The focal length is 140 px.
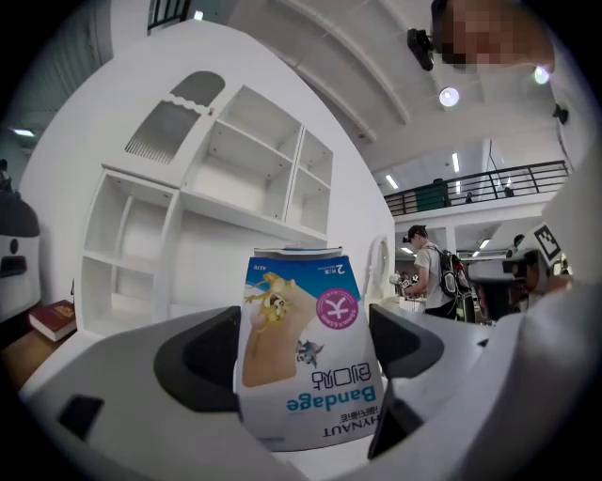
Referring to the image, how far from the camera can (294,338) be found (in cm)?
8.2

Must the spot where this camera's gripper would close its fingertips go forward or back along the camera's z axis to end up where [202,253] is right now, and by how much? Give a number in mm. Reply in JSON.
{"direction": "forward", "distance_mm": 484}

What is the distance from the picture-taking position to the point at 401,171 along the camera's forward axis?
451.4cm

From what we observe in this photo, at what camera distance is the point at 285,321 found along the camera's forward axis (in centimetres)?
8.9

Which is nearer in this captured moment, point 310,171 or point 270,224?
point 270,224

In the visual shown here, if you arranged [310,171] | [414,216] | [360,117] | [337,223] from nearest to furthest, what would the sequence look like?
[310,171]
[337,223]
[414,216]
[360,117]

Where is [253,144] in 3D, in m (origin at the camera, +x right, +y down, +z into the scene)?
(-0.225, -0.418, 0.536)

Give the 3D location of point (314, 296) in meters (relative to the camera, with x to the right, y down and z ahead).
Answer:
(0.007, 0.042, 0.099)

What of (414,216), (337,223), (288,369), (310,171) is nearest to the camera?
(288,369)

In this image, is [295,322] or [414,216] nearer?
[295,322]

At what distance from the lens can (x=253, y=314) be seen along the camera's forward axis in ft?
0.30

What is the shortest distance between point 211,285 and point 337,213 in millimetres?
1045

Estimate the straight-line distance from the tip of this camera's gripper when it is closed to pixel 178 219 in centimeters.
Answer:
60.6

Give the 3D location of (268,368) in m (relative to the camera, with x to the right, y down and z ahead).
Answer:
(-0.023, 0.081, 0.069)

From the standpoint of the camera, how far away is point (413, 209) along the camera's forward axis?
3.40 meters

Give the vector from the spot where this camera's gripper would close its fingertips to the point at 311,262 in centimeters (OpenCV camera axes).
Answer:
(-0.2, -3.4, 0.3)

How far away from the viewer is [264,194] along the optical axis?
781mm

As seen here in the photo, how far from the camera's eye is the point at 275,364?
7.0cm

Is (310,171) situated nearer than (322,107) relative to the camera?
Yes

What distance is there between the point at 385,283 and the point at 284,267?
1.95m

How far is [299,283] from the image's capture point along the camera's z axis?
0.10 metres

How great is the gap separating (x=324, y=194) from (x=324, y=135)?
823mm

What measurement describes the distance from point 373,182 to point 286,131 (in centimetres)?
152.1

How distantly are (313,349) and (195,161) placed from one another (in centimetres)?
62.0

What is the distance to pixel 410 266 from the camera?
6.05m

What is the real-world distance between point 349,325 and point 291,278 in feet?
0.18

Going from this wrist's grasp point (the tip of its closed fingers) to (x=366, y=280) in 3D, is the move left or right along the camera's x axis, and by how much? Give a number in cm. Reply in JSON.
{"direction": "right", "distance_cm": 66.9}
